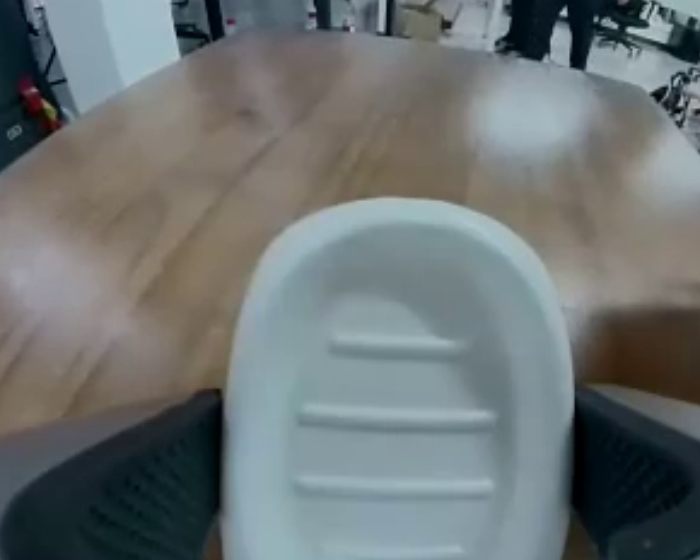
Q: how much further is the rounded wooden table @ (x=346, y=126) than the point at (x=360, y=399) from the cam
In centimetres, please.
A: approximately 18.9 cm
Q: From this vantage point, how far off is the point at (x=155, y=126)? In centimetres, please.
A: approximately 27.8 cm
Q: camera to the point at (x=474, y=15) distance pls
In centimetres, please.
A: approximately 338.4 cm
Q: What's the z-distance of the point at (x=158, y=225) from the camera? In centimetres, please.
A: approximately 20.1 cm
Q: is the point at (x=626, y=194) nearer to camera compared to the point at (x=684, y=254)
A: no
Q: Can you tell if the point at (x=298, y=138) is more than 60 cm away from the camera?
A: no
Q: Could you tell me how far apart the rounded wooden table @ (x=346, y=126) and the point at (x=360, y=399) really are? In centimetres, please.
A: approximately 23.8 cm
